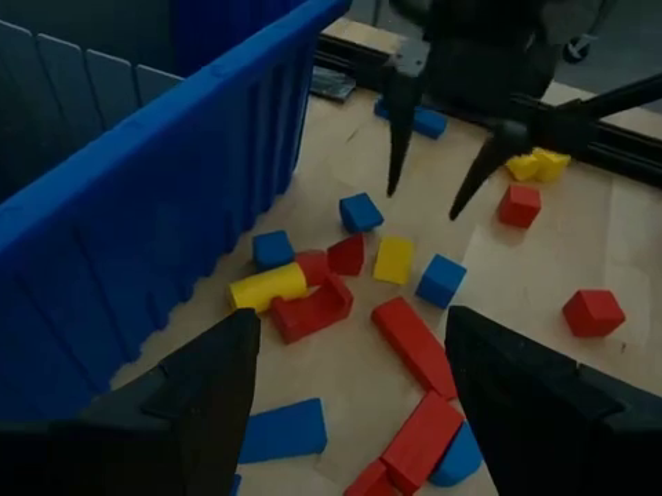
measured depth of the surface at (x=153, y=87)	0.25 m
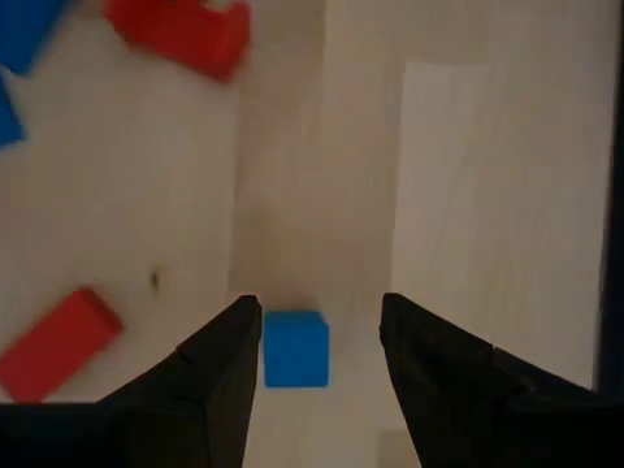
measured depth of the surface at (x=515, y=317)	0.24 m
